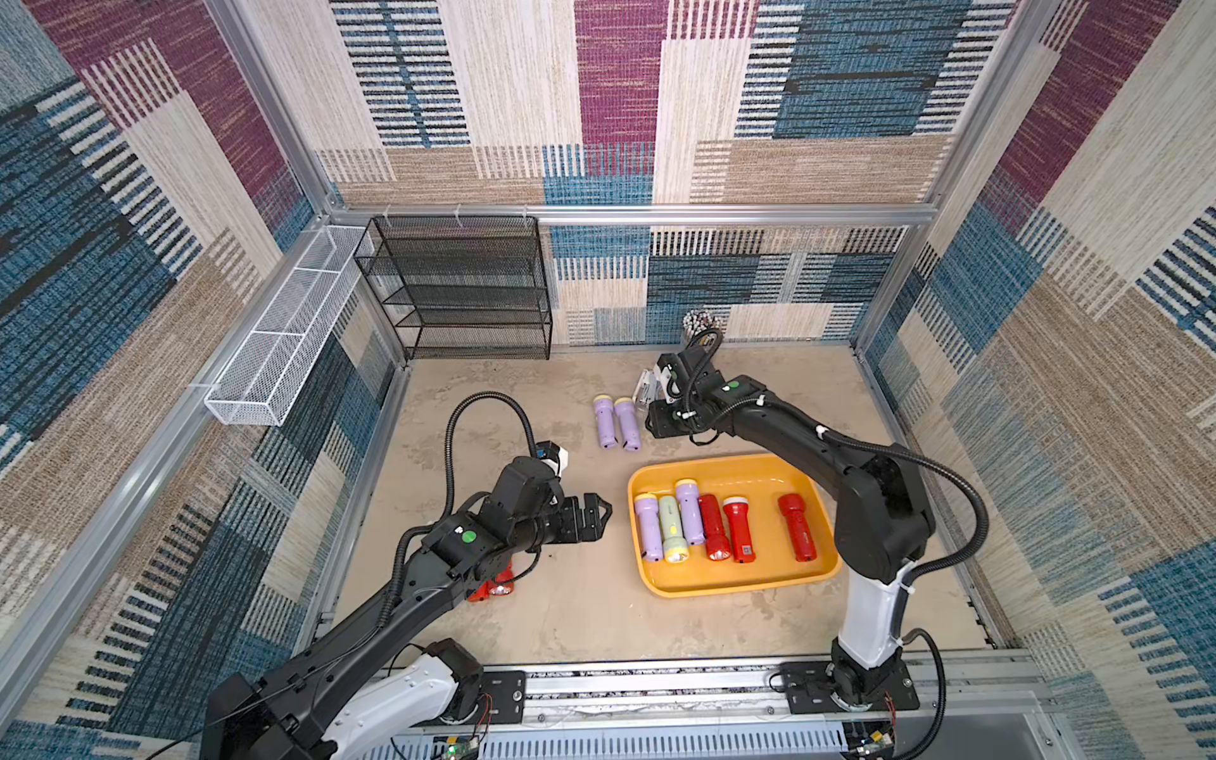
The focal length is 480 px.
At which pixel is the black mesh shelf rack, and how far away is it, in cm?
(450, 283), 111.0 cm
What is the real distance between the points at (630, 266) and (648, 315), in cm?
15.0
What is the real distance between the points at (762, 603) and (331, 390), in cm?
92.0
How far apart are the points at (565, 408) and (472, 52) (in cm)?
68.1
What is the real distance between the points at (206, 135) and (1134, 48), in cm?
122.6
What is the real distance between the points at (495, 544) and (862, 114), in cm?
91.6
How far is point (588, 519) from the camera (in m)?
0.684
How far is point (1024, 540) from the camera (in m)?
0.780
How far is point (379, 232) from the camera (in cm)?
95.0
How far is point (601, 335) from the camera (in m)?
1.237
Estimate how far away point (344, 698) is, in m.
0.442
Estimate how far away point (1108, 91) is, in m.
0.627
